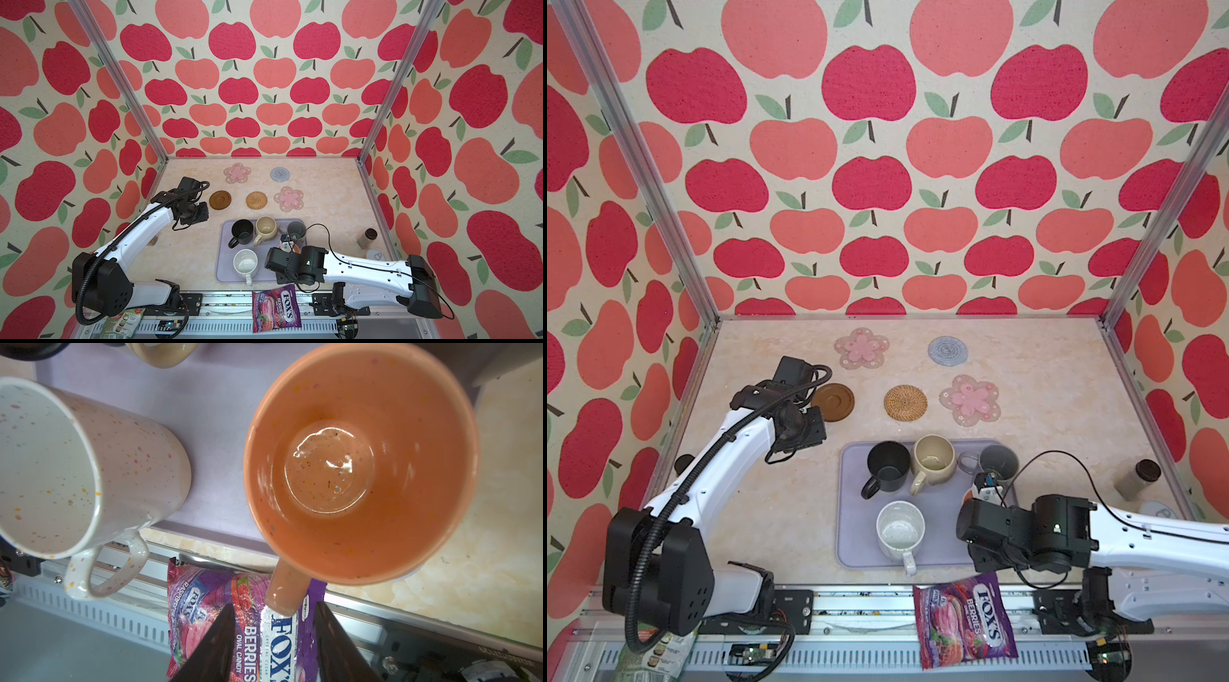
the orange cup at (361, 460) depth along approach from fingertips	7.9 centimetres.
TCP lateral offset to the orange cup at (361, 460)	6.7 centimetres to the right.
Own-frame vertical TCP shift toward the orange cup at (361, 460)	Up.
